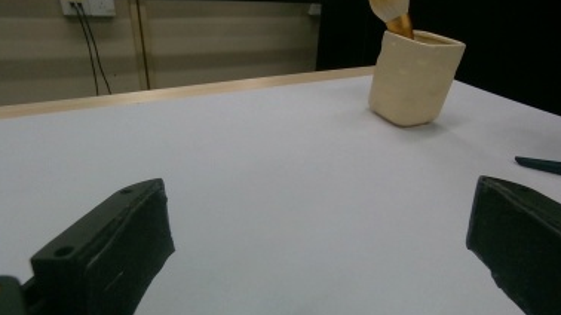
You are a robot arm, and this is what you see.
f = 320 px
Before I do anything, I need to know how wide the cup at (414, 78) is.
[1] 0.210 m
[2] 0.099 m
[2]

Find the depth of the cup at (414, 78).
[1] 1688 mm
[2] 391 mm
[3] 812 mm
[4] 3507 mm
[2]

